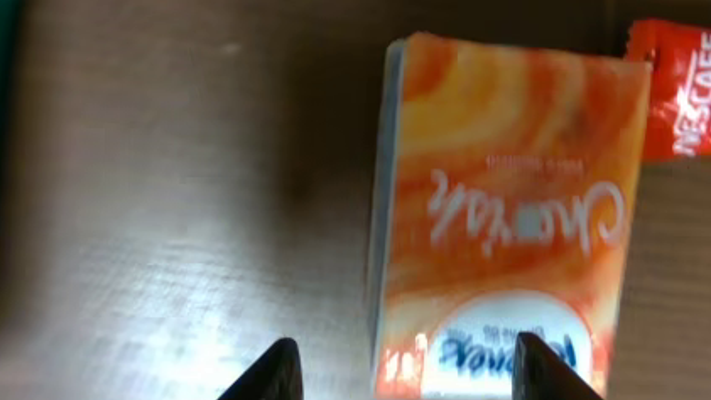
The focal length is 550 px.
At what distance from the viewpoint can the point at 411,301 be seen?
10.7 cm

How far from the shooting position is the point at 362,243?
0.440 feet

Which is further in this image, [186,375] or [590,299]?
[186,375]

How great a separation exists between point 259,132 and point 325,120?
15 millimetres

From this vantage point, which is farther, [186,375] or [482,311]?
[186,375]

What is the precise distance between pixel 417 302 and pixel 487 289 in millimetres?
14

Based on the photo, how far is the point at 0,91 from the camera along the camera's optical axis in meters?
0.122

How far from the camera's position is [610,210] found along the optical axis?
10.6cm

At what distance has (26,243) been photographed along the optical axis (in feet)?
0.426

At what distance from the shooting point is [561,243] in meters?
0.107

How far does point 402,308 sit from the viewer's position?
10.8 centimetres

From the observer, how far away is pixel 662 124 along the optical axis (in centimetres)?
12.6

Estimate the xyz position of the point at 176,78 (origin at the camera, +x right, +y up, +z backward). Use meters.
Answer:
(-0.040, 0.027, -0.125)

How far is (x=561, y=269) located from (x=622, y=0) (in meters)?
0.069

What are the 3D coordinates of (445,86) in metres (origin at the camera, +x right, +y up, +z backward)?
(0.017, 0.021, -0.101)

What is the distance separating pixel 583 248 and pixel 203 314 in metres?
0.088

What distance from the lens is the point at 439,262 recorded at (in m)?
0.106

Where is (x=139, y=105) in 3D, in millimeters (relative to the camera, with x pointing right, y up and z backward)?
(-48, 21, -126)

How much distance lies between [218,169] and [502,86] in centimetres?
6.7

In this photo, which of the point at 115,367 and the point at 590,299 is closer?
the point at 590,299

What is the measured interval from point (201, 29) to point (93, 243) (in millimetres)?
55
